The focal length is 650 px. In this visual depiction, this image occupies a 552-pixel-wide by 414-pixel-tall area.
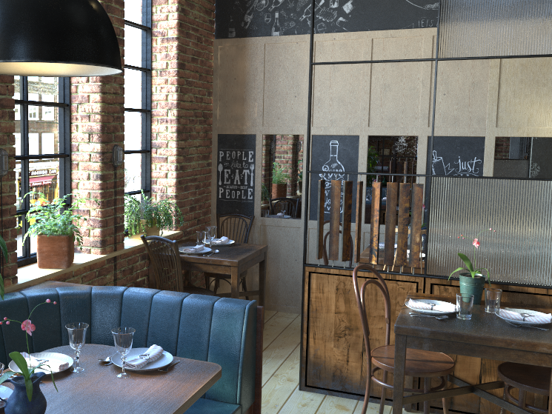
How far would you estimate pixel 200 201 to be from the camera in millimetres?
5982

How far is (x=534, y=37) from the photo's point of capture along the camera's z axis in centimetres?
377

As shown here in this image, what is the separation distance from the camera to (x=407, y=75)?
565cm

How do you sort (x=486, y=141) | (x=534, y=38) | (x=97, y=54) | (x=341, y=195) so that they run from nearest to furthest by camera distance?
(x=97, y=54)
(x=534, y=38)
(x=486, y=141)
(x=341, y=195)

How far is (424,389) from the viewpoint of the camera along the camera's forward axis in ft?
11.6

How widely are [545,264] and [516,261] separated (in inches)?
5.8

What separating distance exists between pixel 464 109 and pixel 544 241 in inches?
77.1

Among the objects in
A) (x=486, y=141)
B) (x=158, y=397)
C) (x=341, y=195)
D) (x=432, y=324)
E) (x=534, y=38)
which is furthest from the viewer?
(x=341, y=195)

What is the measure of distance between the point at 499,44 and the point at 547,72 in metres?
1.78

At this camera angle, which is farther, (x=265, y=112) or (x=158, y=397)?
(x=265, y=112)

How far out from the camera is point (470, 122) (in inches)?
219

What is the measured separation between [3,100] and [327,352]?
2.49 metres

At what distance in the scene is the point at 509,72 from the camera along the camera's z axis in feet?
17.9

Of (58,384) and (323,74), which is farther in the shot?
(323,74)

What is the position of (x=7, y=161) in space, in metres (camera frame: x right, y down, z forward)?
(-1.39, -0.24, 3.25)

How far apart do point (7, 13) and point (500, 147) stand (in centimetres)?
450

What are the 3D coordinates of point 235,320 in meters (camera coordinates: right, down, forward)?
(-0.20, 0.55, 3.19)

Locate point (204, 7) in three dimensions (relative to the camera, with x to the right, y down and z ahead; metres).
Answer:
(-0.64, -1.79, 5.83)

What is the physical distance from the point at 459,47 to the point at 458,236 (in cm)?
108

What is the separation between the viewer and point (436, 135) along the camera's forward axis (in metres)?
5.63

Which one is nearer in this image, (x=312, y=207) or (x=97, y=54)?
(x=97, y=54)

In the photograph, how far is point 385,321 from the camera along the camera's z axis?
12.8ft

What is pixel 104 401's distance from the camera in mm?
2377
